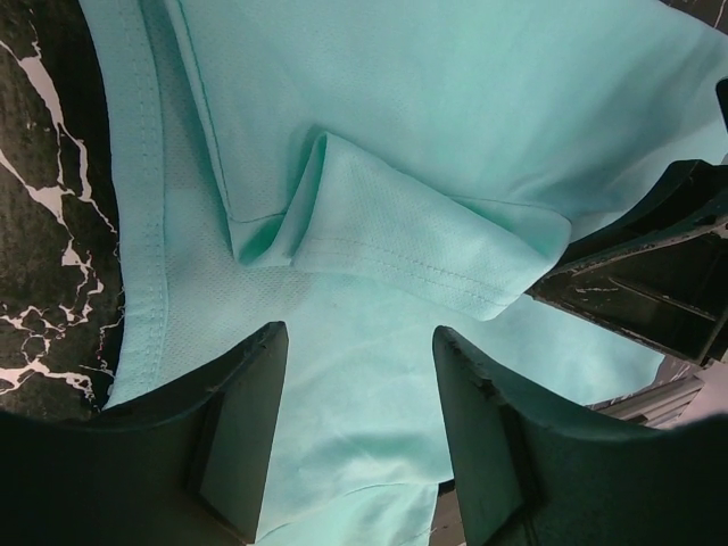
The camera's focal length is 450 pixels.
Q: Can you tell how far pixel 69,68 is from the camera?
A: 0.117 meters.
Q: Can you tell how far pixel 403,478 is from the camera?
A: 0.316 meters.
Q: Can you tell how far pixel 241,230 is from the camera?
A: 0.163 meters.
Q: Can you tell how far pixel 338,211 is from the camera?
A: 0.168 meters.
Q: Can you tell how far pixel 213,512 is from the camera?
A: 0.080 meters.
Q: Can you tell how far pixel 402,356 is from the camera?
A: 0.257 meters.
